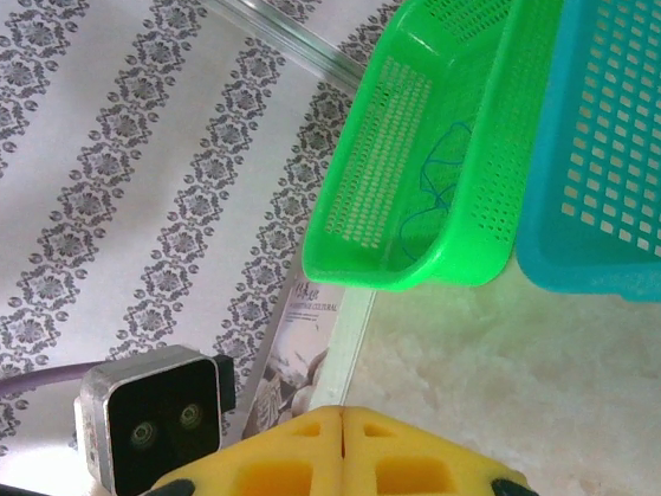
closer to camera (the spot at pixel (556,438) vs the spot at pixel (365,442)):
spot at pixel (365,442)
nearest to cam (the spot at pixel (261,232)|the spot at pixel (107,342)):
spot at pixel (107,342)
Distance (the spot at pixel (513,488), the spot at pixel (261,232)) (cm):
69
